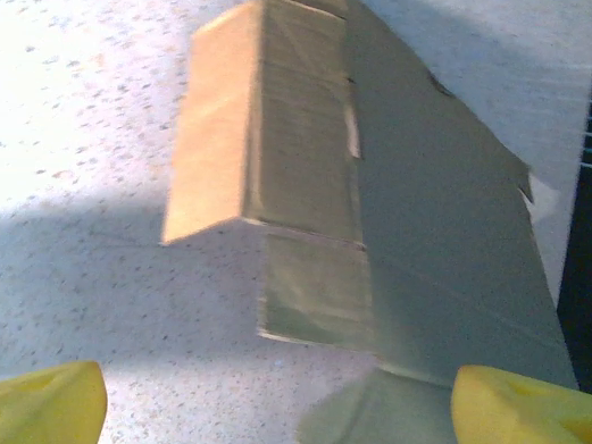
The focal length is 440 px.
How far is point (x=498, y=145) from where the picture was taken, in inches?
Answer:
About 17.8 in.
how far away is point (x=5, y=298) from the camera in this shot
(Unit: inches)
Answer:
About 11.1 in.
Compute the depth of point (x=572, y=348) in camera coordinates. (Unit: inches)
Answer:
About 25.0 in.
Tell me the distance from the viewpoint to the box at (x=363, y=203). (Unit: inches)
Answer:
About 9.0 in.
